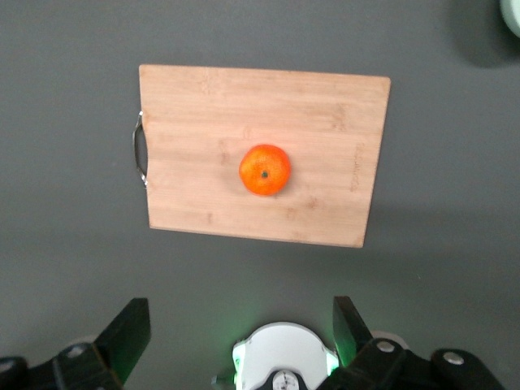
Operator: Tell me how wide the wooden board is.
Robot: 32.4 centimetres
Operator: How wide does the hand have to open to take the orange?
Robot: 6.3 centimetres
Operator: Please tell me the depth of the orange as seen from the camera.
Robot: 39.1 centimetres
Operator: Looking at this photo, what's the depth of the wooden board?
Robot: 43.1 centimetres
